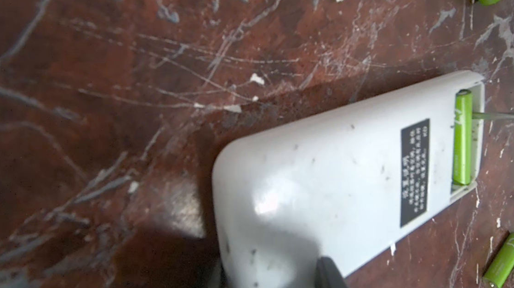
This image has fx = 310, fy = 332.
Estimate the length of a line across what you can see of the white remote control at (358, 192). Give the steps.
Physical size ≈ 5.2 cm
Edge pixels: (332, 109), (378, 255)
Size in pixels = √((378 - 332)² + (255 - 109)²) = 153 px
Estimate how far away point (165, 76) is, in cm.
8.1
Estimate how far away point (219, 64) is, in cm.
8.9
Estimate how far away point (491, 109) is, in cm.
18.2
